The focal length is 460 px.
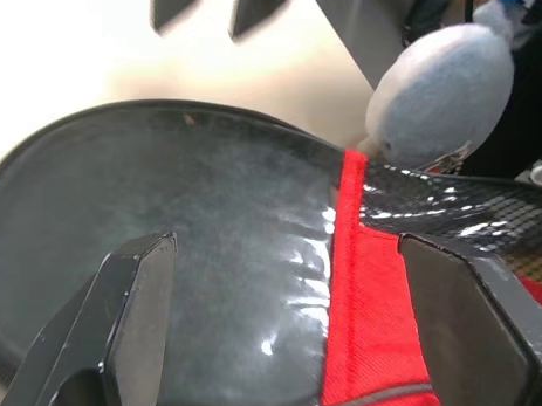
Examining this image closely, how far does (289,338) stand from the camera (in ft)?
0.647

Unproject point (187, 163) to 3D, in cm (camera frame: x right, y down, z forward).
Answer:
(-4.7, -2.2, 26.1)

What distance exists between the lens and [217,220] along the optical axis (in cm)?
23.8

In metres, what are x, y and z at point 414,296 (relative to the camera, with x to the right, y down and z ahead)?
(0.030, 0.020, 0.099)

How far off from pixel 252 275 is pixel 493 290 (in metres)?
0.154

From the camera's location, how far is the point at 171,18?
23.7 centimetres

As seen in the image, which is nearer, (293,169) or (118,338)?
(118,338)

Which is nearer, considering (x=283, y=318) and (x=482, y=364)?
(x=482, y=364)

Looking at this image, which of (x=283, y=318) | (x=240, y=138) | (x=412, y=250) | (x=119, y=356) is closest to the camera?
(x=119, y=356)

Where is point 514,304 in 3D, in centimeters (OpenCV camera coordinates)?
(3.6, 1.5, 7.0)

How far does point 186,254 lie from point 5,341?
83 millimetres

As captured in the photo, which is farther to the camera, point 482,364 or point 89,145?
point 89,145

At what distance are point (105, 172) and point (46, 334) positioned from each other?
0.624ft

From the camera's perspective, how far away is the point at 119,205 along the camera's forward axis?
0.749 feet

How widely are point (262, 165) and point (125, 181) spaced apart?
7.8 centimetres

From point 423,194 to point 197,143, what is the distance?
133mm

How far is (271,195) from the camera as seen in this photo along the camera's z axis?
0.845 ft

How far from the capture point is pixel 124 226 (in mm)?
219

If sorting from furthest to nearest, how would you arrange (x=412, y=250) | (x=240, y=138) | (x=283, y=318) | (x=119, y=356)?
(x=240, y=138) → (x=283, y=318) → (x=412, y=250) → (x=119, y=356)

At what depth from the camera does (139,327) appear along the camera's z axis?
72mm

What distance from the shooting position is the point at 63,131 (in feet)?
0.836

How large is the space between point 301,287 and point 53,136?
0.521ft

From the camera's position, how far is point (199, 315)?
0.195 m
